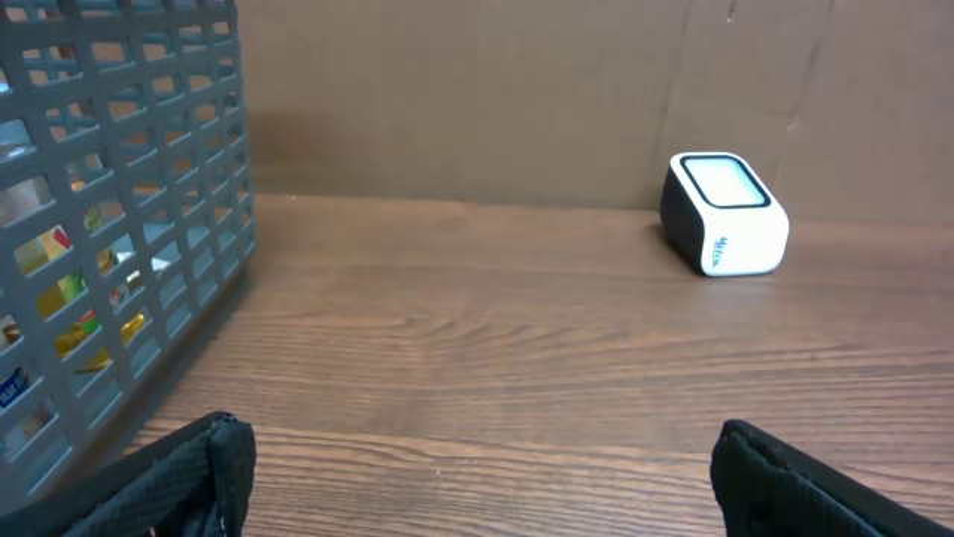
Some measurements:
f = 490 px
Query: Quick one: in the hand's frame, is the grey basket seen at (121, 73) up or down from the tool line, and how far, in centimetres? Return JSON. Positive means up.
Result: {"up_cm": 5.5}
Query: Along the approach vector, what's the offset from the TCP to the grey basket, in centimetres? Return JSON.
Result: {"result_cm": 18.2}
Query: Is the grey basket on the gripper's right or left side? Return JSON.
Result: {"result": "left"}
